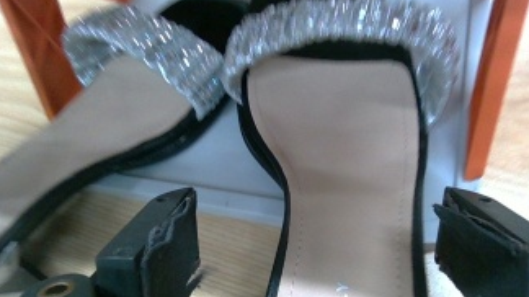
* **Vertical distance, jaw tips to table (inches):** 2
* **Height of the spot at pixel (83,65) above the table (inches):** 1
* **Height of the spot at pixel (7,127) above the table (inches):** 0
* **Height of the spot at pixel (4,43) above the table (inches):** 0
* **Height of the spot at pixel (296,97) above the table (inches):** 1
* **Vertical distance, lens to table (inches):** 6
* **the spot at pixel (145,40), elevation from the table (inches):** 2
